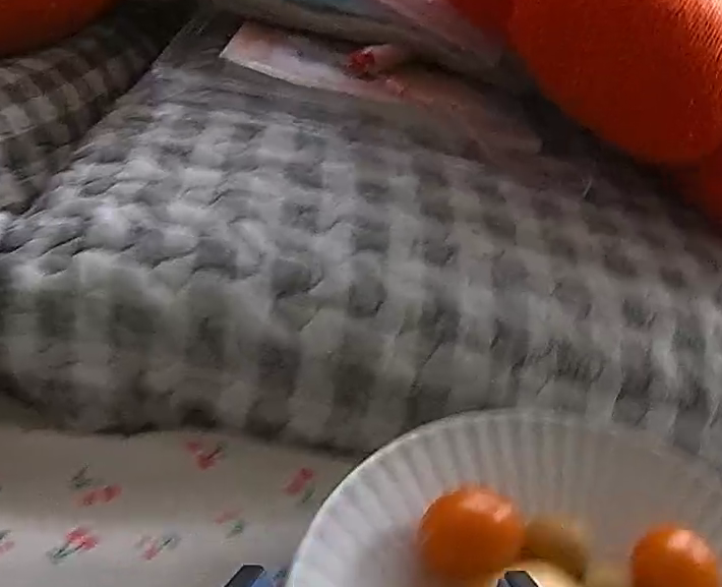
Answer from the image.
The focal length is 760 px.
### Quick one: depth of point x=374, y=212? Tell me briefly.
The depth is 0.331 m.

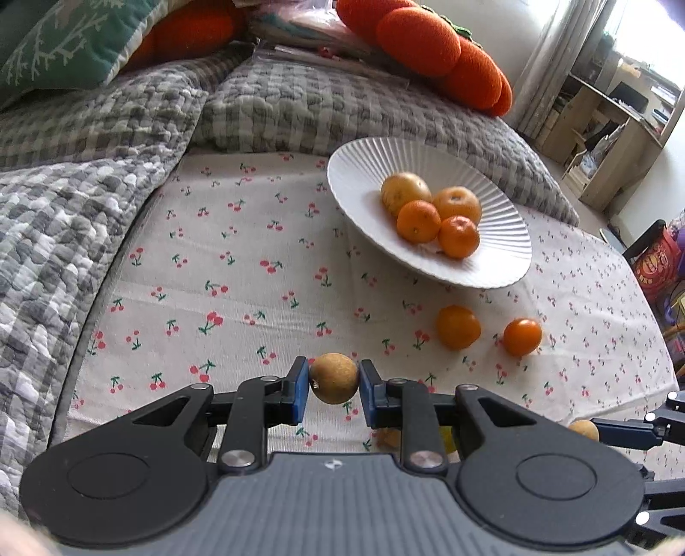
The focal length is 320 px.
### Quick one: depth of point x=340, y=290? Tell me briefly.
The depth is 0.244 m.

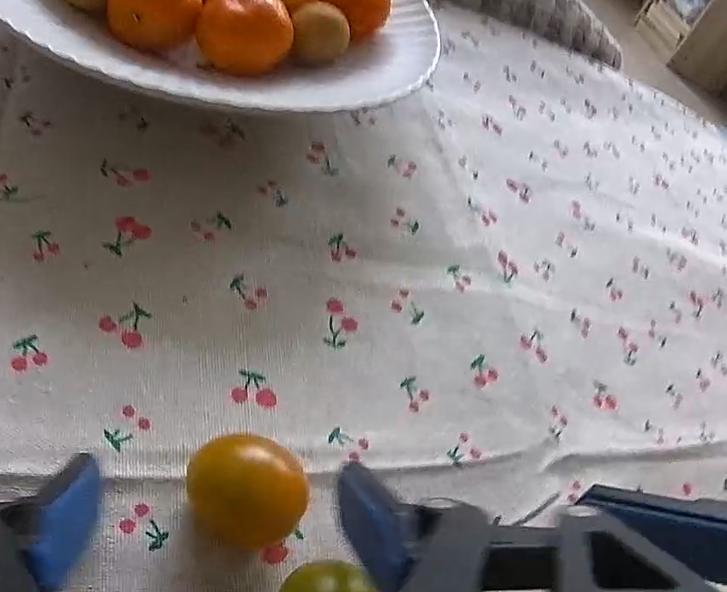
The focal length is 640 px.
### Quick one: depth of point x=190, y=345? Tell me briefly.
The depth is 0.188 m.

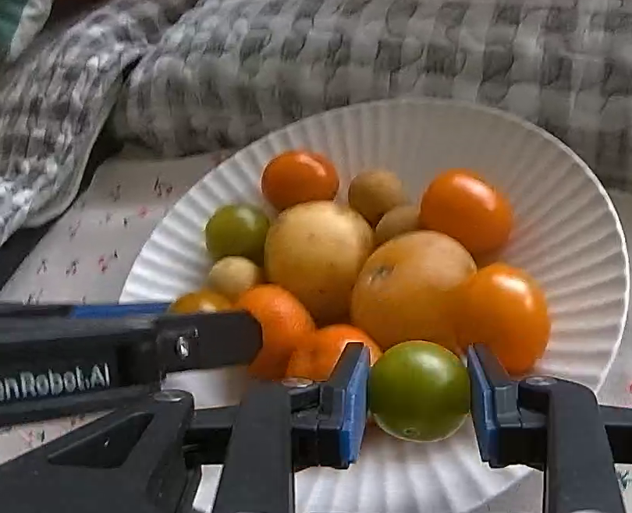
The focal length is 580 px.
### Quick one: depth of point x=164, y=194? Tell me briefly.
The depth is 0.375 m.

